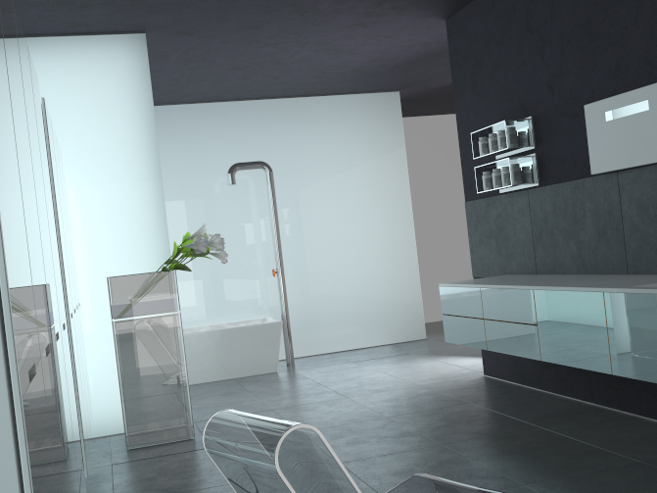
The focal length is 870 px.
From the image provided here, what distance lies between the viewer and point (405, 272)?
514 inches

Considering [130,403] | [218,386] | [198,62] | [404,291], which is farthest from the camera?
[404,291]

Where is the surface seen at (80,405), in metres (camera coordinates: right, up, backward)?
(-1.47, -0.94, -5.18)

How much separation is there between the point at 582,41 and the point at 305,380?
208 inches

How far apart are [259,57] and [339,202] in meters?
3.36

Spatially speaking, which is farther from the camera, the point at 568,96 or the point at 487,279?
the point at 487,279

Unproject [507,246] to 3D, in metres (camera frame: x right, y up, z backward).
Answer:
(1.72, 0.00, -8.30)

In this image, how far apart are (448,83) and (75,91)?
6425 mm

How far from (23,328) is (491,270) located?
698 centimetres

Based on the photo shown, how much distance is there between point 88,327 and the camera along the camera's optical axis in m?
8.19

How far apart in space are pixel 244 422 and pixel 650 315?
2691mm

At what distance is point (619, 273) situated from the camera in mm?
6542

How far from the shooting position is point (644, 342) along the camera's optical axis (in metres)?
5.10

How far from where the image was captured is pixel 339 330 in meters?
12.8

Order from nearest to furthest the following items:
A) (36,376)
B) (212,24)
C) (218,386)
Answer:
(36,376)
(212,24)
(218,386)

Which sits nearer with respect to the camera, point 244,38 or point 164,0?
point 164,0

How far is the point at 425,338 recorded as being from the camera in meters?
13.1

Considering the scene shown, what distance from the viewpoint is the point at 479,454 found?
5948 millimetres

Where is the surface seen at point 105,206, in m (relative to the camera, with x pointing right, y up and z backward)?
(-2.10, 0.38, -8.27)

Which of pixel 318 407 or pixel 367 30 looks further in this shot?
pixel 367 30

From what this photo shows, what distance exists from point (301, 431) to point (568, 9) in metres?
4.77

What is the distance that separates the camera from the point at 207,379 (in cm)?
1109

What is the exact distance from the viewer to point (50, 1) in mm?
7214
